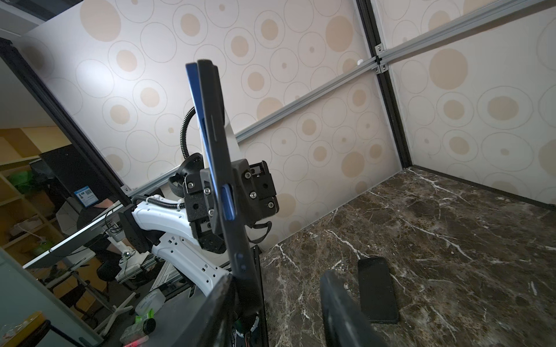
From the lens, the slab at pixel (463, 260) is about 428 mm away.
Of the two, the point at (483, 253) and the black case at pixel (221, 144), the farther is the point at (483, 253).
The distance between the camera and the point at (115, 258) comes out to 1362 mm.
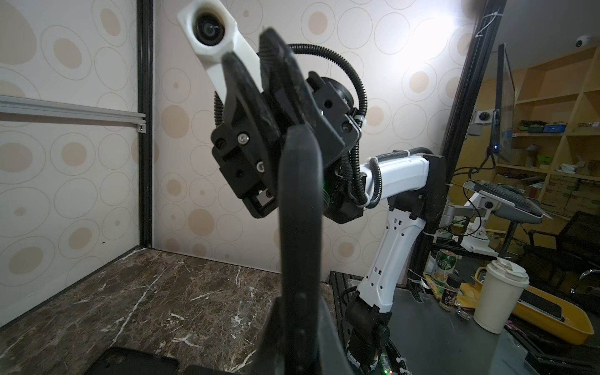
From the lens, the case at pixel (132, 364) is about 403 mm away.
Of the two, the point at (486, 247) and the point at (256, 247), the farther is the point at (486, 247).
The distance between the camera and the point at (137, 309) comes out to 518 mm.
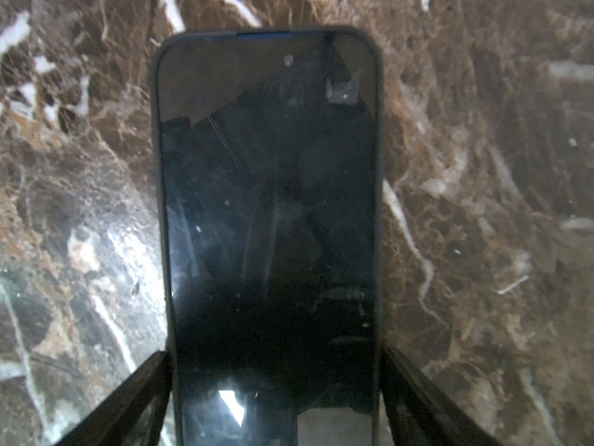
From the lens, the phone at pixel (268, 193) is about 81 mm away.
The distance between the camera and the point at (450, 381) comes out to 104 mm.
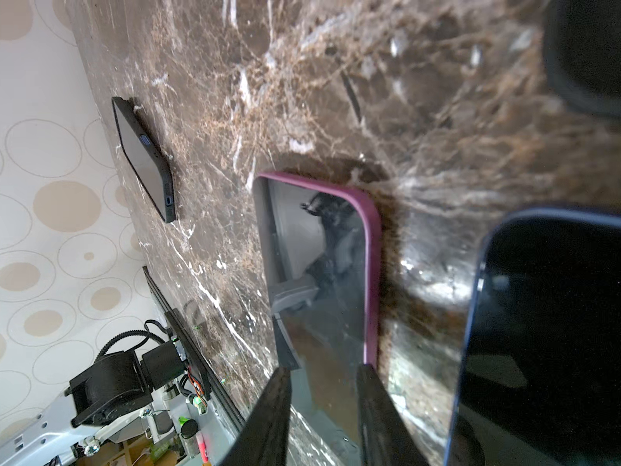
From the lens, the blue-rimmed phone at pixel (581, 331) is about 49 mm away.
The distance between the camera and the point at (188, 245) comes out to 298 mm.
